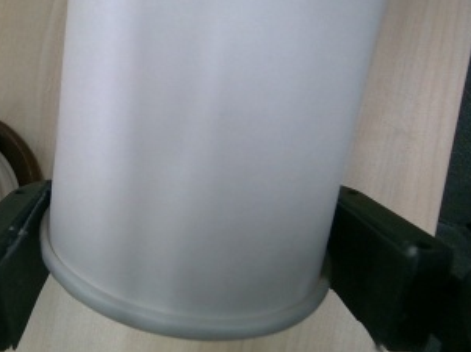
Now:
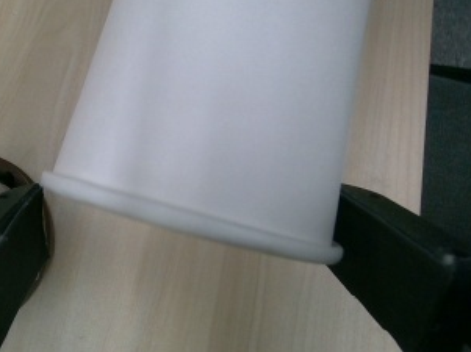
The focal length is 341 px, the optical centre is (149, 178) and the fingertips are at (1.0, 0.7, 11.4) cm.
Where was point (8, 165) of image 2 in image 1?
out of view
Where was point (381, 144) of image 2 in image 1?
[411, 90]
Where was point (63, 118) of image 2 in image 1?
[50, 66]
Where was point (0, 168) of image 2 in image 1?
out of view
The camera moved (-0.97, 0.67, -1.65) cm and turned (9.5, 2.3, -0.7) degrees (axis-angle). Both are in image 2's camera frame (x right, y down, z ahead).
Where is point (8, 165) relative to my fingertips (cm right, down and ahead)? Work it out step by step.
Same point in image 1: out of view, so can't triangulate
Depth: about 20.9 cm
Right of the camera = (x - centre x) * depth / focal length = (8 - 149) * 20.9 / 341 = -8.6 cm
Down from the camera = (y - centre y) * depth / focal length = (165 - 178) * 20.9 / 341 = -0.8 cm
Offset = (right, down, depth) - fingertips = (-8.6, -0.8, 20.9) - (1.0, 0.7, 11.4) = (-9.6, -1.5, 9.5) cm
Between the fingers? no
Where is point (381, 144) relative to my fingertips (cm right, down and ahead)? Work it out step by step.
Same point in image 1: (411, 90)
Lens distortion: small
With the camera's turn undone = (411, 90) rotated by (-9.5, -2.3, 0.7) degrees = (384, 153)
Disparity in y = 153 - 144 = 9 px, too small to triangulate
Depth: about 21.0 cm
Right of the camera = (x - centre x) * depth / focal length = (381 - 149) * 21.0 / 341 = 14.3 cm
Down from the camera = (y - centre y) * depth / focal length = (144 - 178) * 21.0 / 341 = -2.1 cm
Offset = (right, down, depth) - fingertips = (14.3, -2.1, 21.0) - (1.0, 0.7, 11.4) = (13.3, -2.8, 9.6) cm
Between the fingers? no
